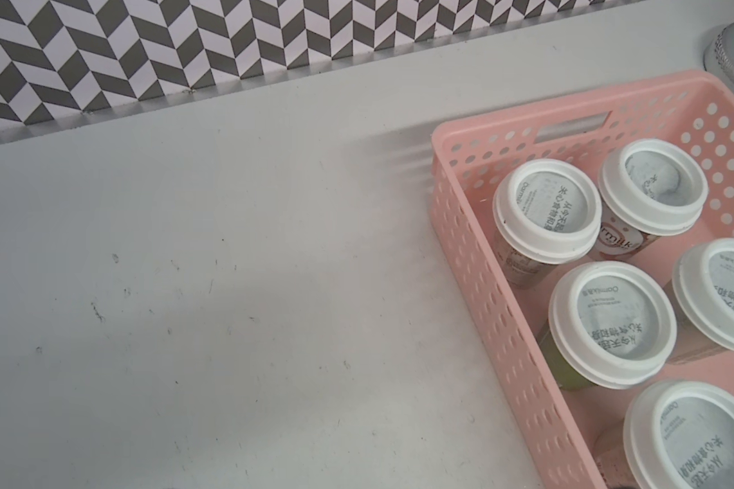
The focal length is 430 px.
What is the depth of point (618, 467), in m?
0.26
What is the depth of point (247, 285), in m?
0.34
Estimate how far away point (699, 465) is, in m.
0.23
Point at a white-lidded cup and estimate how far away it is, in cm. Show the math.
Location: (545, 204)
Endpoints: (514, 169), (568, 261)
Size in the image = √((568 − 514)² + (261 − 169)²) = 107 px
Physical size ≈ 6.8 cm
Distance from the camera = focal length × physical size / size in the image = 430 × 6.8 / 107 = 27.3 cm
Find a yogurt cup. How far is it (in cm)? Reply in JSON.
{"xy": [652, 182], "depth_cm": 32.3}
